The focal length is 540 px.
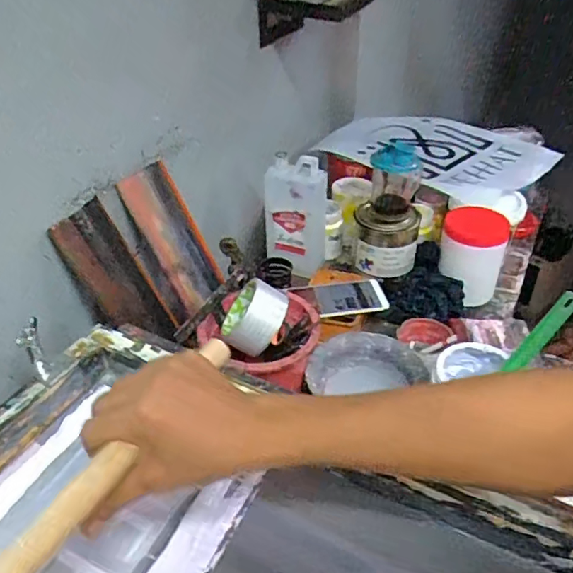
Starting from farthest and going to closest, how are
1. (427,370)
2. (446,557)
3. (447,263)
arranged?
(447,263)
(427,370)
(446,557)

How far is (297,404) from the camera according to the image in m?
0.376

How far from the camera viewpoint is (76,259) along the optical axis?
0.661 m

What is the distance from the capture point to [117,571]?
415 millimetres

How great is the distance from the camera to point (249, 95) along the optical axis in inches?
49.45

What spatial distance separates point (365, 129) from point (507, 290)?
479 mm

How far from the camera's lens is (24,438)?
0.498 meters

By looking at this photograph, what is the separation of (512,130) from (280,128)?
55.3cm

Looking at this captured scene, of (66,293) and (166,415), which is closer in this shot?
(166,415)

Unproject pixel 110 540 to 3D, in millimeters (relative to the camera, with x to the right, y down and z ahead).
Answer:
(-141, 203, 433)

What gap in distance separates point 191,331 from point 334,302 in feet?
0.810

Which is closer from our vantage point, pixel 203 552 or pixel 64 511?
pixel 64 511

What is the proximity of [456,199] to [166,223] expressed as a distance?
0.486m

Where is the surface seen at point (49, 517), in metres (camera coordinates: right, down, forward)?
(-0.137, 0.134, 0.313)

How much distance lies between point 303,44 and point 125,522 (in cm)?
85.3

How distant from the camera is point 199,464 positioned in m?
0.352

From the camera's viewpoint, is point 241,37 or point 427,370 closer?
point 427,370

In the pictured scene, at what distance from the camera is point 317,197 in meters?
0.945

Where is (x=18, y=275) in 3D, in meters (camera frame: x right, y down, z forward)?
(-0.317, -0.013, 0.639)

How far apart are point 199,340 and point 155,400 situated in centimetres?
32.2

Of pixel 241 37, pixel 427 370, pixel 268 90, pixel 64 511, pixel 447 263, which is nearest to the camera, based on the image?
pixel 64 511

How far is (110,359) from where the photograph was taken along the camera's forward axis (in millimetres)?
560

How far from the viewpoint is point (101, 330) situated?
56.6 cm
